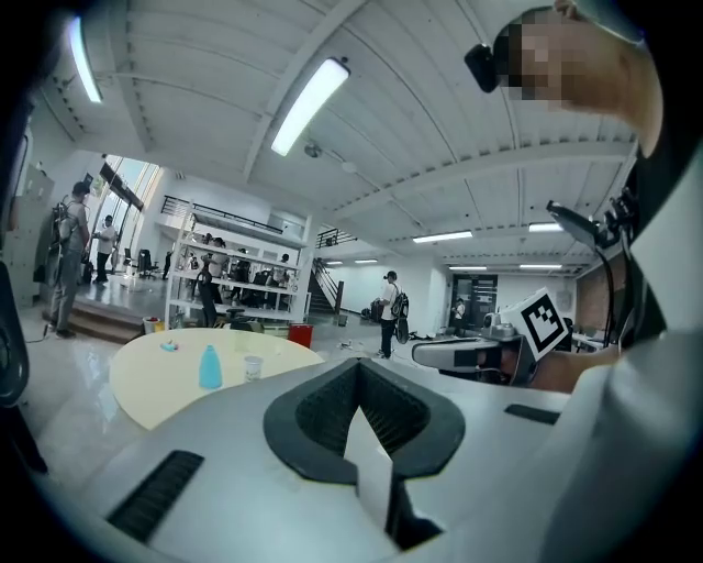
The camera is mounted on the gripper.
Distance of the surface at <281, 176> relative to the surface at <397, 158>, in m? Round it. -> 1.9
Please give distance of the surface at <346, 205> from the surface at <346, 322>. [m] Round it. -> 3.1
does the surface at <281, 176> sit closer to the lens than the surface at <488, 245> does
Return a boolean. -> True
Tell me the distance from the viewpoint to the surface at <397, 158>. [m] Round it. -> 1.8
